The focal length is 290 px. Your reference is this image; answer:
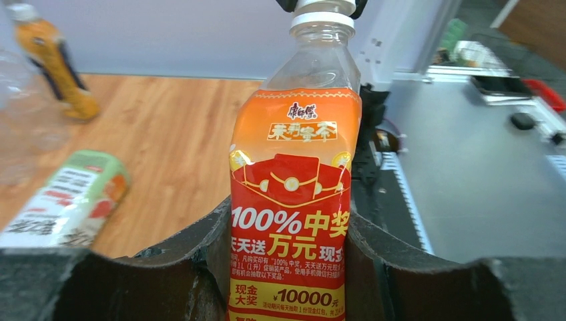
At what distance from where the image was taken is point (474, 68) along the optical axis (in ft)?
2.80

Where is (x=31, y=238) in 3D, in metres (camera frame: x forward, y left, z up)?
(0.349, 0.315, -0.092)

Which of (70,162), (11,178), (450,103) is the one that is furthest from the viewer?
(450,103)

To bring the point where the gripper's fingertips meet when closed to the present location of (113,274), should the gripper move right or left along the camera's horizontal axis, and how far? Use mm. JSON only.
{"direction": "left", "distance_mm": 19}

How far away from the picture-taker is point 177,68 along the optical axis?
31.73 inches

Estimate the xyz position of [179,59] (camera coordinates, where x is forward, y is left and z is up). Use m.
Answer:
(0.788, 0.299, 0.283)

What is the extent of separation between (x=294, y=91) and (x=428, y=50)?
0.81m

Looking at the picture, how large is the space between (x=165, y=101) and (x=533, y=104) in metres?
0.93

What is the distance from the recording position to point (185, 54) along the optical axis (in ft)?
2.55

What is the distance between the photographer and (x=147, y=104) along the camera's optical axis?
2.133ft

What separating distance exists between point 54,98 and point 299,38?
25.15 inches

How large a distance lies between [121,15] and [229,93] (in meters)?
0.33

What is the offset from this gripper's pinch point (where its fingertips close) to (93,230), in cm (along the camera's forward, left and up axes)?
(25.9, 27.8, -7.8)

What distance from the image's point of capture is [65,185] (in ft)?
1.30

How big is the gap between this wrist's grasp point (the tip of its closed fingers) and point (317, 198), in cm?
5.8

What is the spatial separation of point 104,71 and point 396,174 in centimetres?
81.7

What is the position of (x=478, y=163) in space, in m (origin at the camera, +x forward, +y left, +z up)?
(0.585, -0.389, 0.000)

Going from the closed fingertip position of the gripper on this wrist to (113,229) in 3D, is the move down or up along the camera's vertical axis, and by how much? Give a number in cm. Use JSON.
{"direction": "down", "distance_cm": 8.4}

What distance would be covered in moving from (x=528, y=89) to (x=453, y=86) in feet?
0.64

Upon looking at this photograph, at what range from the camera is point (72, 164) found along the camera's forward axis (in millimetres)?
420

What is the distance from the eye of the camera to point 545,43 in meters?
2.54

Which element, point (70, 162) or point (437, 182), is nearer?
point (70, 162)

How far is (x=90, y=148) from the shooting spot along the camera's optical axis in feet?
1.80

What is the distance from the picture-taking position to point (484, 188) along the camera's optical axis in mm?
541

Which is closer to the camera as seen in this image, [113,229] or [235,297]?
[235,297]

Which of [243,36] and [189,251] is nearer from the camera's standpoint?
[189,251]

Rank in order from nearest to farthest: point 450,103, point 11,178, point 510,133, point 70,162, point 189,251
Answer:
1. point 189,251
2. point 70,162
3. point 11,178
4. point 510,133
5. point 450,103
